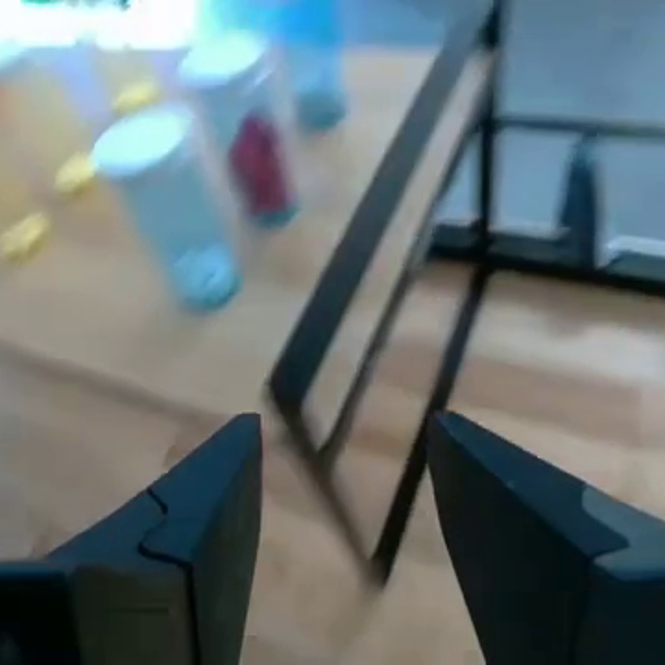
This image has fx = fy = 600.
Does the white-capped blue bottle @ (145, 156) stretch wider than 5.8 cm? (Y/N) N
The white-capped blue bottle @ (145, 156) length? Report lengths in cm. 6.4
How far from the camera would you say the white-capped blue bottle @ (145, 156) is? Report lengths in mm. 156
